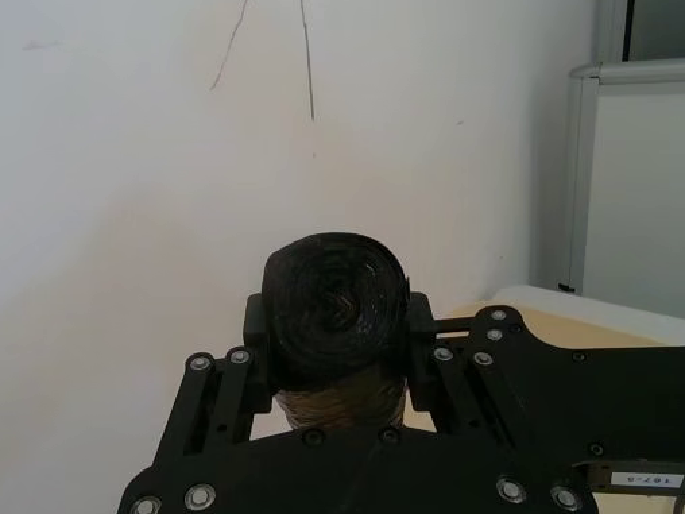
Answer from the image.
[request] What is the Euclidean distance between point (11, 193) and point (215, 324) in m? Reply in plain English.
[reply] My estimate is 0.14 m.
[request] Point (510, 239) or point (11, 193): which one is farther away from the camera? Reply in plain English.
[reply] That's point (510, 239).
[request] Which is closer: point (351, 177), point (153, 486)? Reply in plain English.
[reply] Pretty sure it's point (153, 486).
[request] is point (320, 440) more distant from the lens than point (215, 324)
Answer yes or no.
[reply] No
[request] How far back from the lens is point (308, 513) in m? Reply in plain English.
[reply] Its depth is about 0.11 m.
